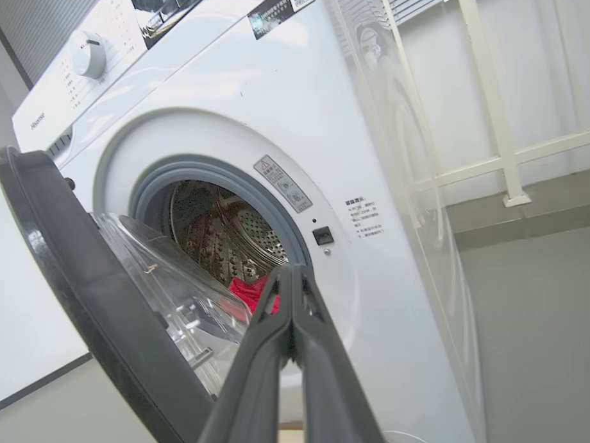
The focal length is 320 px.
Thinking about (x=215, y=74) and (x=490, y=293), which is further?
(x=490, y=293)

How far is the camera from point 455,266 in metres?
0.579

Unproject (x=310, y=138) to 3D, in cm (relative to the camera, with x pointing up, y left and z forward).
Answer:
(8.2, -1.5, 31.5)

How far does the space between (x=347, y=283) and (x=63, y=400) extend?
1.587m

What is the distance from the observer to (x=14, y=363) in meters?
1.474

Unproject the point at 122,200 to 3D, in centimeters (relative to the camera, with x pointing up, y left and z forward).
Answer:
(3.2, 26.8, 47.4)

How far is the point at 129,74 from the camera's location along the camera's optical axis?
36.5 centimetres

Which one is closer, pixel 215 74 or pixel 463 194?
pixel 215 74

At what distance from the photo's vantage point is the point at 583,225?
2.761 ft

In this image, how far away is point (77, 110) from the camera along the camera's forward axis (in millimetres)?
422

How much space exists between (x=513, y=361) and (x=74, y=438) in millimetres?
1351

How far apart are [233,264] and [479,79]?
857mm

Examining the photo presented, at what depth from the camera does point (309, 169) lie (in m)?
0.329

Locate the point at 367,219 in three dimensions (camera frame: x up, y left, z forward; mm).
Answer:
(1, -75, 330)

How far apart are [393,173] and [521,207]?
0.824m

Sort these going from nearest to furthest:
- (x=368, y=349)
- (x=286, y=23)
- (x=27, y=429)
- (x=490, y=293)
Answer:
(x=286, y=23) < (x=368, y=349) < (x=490, y=293) < (x=27, y=429)

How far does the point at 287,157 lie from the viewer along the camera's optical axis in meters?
0.346

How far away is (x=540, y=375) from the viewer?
562 mm

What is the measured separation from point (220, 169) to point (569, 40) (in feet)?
3.246

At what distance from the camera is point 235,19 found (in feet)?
0.968

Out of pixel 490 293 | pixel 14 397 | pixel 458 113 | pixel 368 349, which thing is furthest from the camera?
pixel 14 397

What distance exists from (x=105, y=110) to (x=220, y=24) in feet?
0.684
